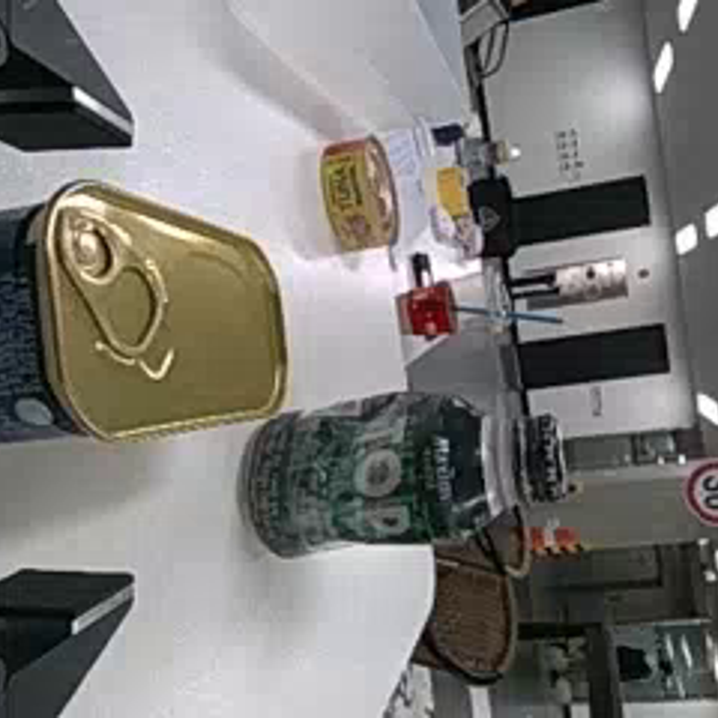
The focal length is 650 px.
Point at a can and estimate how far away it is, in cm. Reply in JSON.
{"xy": [88, 309], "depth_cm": 13.3}
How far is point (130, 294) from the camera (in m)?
0.147
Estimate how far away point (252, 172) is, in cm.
33.1
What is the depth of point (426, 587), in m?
0.541
